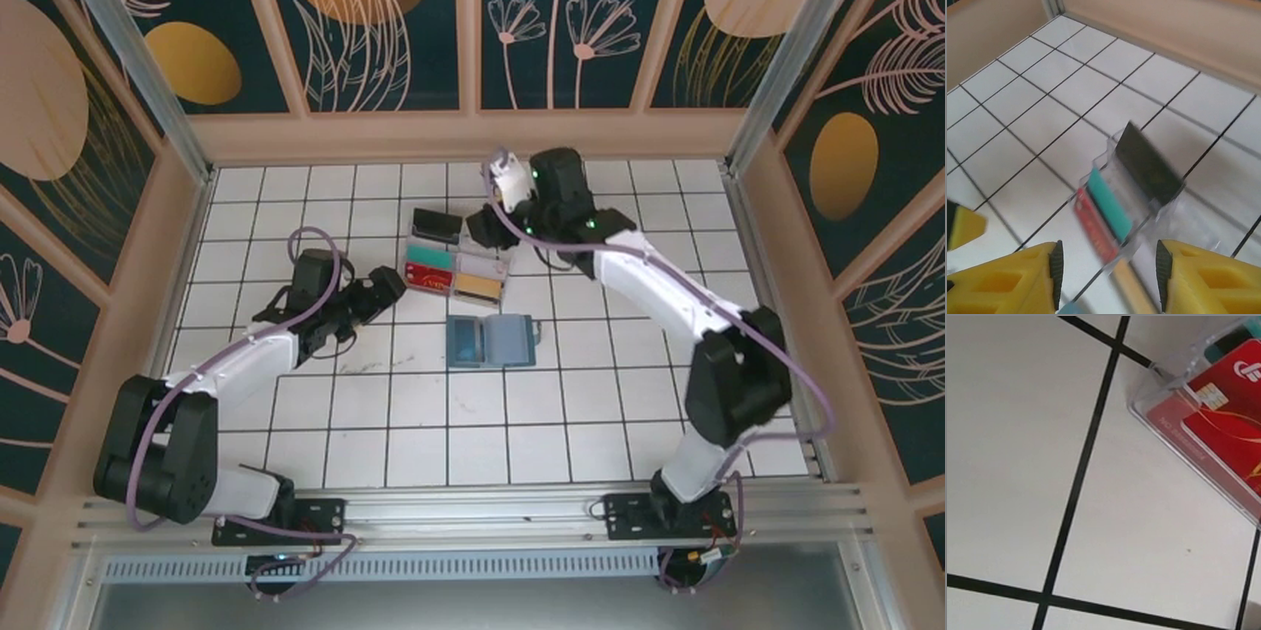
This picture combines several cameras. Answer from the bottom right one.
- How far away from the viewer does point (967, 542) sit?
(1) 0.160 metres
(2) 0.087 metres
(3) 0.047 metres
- (1)
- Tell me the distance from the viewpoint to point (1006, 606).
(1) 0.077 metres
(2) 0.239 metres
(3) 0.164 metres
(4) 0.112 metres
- (3)
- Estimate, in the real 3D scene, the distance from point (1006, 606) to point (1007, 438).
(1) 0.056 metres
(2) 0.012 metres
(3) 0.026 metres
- (1)
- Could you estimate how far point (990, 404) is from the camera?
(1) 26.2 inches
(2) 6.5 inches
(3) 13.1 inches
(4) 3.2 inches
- (2)
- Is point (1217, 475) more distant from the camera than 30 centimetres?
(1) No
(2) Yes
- (1)
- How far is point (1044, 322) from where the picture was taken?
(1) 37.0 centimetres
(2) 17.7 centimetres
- (2)
